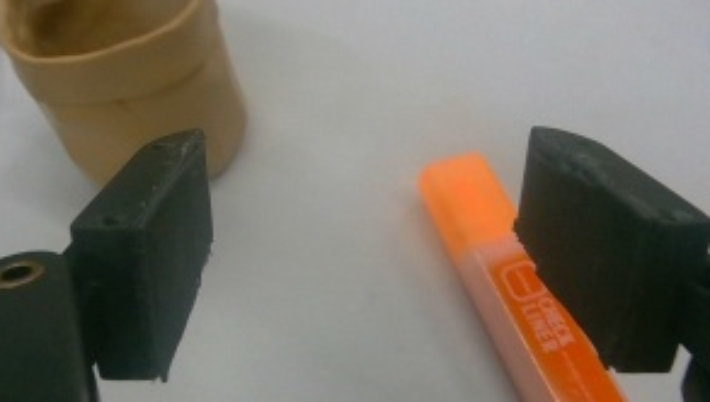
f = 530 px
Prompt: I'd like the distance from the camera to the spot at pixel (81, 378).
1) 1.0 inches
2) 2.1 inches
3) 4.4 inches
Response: 2

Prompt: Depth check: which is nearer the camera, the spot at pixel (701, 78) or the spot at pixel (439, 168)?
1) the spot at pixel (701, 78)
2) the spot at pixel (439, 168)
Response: 2

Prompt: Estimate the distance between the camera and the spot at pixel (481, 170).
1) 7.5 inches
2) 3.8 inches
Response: 1

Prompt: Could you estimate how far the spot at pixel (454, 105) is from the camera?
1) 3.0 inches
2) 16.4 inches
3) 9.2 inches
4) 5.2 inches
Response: 3

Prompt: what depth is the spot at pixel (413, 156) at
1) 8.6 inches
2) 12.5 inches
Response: 1

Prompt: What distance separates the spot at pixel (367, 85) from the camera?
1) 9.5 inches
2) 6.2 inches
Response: 1

